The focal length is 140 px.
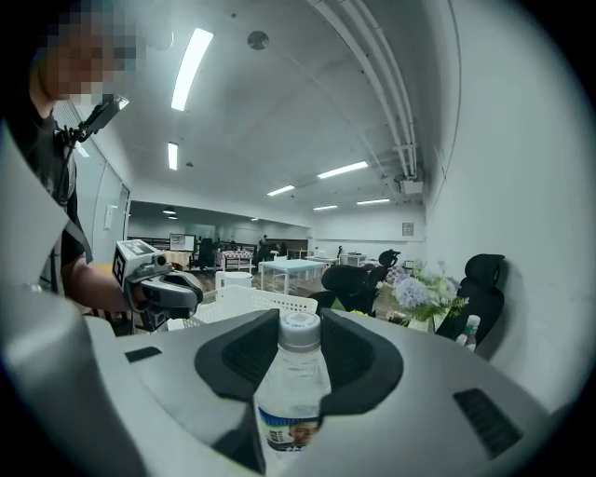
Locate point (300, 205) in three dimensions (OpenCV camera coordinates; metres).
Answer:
(0.039, -1.663, 6.718)

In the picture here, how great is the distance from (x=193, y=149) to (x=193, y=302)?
15.908 ft

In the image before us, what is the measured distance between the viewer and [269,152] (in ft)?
11.53

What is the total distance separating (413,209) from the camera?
4.75 metres

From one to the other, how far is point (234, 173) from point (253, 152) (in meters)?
1.51

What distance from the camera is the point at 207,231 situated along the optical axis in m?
5.10

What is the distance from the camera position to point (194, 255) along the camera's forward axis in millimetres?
3634

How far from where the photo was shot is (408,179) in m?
2.85

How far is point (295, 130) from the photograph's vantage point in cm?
269.5

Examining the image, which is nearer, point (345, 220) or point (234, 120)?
point (234, 120)

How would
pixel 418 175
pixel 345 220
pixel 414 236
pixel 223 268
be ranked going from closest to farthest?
pixel 418 175, pixel 223 268, pixel 414 236, pixel 345 220

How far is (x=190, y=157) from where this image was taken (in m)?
3.38

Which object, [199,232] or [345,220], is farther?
[345,220]

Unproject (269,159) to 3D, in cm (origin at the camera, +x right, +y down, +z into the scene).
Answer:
(-90.1, -240.7, 386.0)

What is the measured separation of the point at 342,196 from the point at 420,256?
13.644 feet

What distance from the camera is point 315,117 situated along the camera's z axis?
2.28 m

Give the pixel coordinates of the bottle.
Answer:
(291, 392)

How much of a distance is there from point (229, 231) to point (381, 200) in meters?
6.00
